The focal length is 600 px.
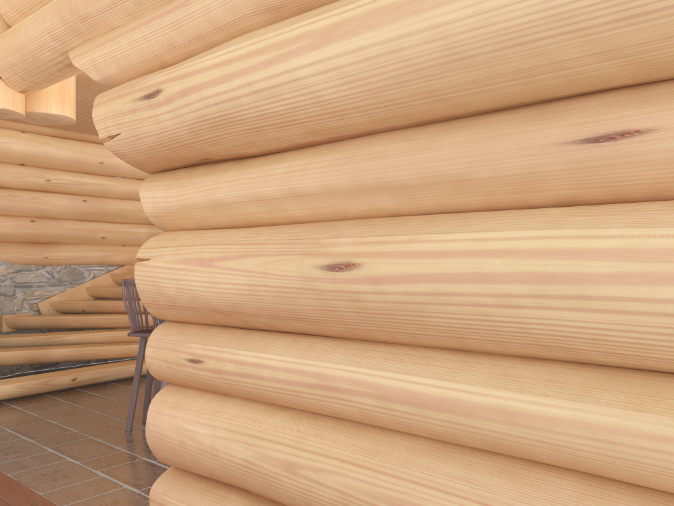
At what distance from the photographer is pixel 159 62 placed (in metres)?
3.08

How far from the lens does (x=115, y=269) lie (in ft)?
29.4

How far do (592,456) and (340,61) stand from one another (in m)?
1.43

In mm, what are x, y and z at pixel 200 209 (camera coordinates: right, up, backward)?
(-646, 203, -2815)

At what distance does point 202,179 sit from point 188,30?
71 centimetres

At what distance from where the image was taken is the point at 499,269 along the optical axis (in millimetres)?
1670

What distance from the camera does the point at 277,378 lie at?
2.31 m

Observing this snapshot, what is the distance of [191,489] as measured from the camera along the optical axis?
108 inches

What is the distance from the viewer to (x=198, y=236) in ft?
8.95

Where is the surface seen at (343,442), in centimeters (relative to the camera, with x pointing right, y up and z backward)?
(2, -67, -212)

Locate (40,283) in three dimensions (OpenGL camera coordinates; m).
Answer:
(-4.03, -0.41, -8.10)

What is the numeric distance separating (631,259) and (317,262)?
1.05 metres

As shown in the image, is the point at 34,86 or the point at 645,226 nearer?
the point at 645,226

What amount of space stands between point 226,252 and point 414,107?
1.01 m

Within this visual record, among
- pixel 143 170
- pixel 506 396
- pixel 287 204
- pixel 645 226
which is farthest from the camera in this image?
pixel 143 170

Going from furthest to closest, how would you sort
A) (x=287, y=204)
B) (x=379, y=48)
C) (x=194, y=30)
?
(x=194, y=30), (x=287, y=204), (x=379, y=48)

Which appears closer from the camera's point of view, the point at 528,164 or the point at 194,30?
the point at 528,164

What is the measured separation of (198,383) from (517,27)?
1.95 meters

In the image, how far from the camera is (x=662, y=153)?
151 centimetres

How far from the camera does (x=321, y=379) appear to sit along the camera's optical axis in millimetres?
2156

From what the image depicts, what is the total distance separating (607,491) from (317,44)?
1.66m

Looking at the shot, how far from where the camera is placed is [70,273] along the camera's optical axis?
8.40 meters

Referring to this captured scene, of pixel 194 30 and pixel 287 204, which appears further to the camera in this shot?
pixel 194 30
